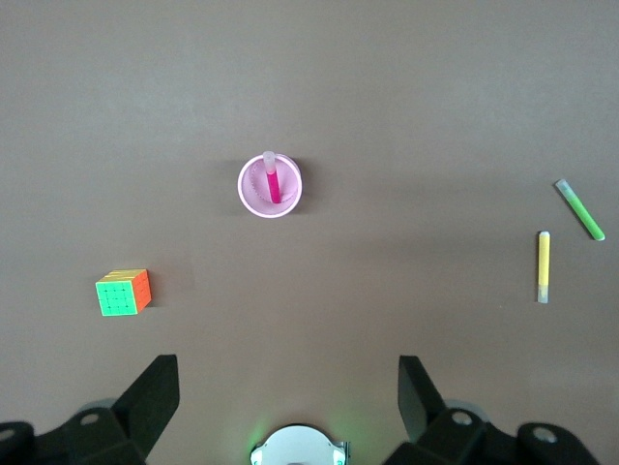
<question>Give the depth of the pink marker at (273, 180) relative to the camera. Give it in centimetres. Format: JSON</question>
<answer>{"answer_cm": 55.2}</answer>
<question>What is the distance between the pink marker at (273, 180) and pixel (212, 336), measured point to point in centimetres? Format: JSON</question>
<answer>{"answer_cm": 32.6}</answer>
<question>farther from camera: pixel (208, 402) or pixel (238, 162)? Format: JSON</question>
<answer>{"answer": "pixel (208, 402)"}</answer>
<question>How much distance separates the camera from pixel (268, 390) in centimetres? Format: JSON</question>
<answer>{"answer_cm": 71.8}</answer>
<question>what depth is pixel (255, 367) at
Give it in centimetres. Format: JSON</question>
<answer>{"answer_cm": 70.5}</answer>
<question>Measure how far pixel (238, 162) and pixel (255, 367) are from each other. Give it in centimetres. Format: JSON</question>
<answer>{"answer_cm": 38.0}</answer>
